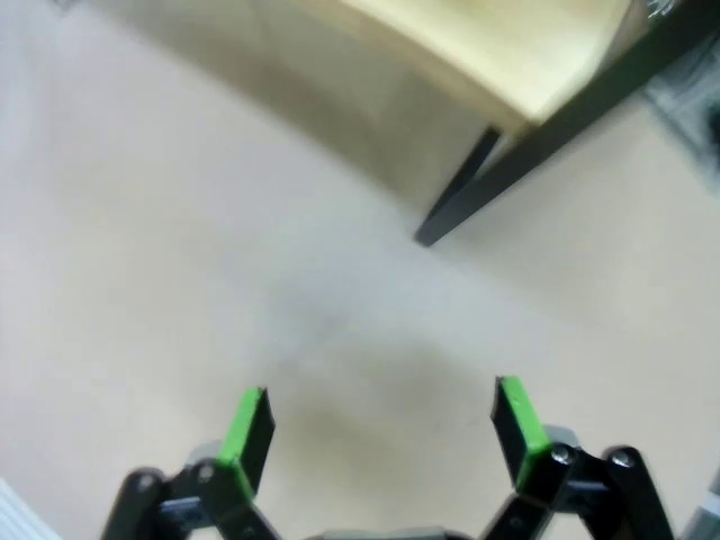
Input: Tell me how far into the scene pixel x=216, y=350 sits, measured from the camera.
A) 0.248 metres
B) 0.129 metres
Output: A
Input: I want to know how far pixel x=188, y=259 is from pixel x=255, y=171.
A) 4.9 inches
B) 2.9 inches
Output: B
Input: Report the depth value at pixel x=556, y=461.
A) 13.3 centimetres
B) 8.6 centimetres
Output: B
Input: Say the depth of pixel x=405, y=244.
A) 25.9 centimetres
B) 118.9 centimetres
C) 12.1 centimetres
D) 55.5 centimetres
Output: A
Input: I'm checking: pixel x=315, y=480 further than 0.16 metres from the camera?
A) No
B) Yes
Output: B
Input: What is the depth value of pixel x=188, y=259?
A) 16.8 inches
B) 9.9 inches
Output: B
